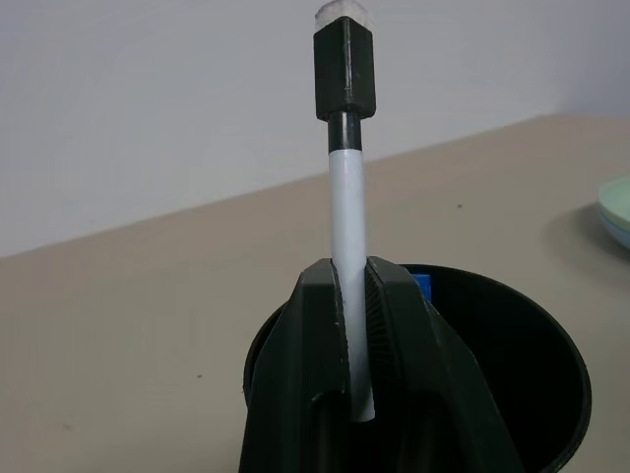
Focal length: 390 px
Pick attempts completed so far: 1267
(1) The spot at (342, 107) is it farther from camera than the spot at (609, 232)?
Solution: no
(2) Tell me the distance between the black-capped marker at pixel (346, 196) and the spot at (344, 354). A rough figure will do. Say it as you would aloud.
Solution: four centimetres
(3) Tell me the distance between the camera and the black-capped marker at pixel (346, 196). A rough figure will do. Say it as you would aloud.
Solution: nine centimetres
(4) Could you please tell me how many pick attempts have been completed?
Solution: 1267 pick attempts
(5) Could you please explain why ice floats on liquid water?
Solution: Ice floats because water expands as it freezes, making ice less dense than liquid water.
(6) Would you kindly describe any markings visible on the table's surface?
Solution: The table is mostly plain, with a few small dark specks on it.
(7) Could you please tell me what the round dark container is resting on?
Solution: The dark container is resting on a beige tabletop.
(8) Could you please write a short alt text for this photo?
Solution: A robot gripper holds a slim white and black marker above a dark round container on a beige table.
